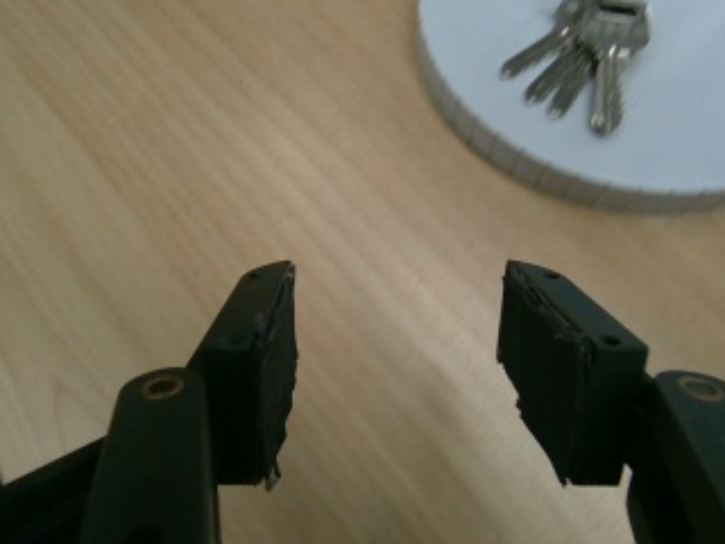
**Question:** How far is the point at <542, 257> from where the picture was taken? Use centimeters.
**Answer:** 17.2 cm

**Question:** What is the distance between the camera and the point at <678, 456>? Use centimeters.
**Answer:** 5.9 cm

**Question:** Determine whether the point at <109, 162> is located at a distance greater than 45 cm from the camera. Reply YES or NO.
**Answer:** NO

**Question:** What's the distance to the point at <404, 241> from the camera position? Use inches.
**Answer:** 7.0 in

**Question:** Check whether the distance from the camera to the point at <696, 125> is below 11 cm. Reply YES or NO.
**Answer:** NO

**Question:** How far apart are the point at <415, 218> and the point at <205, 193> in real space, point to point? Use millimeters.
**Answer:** 82 mm

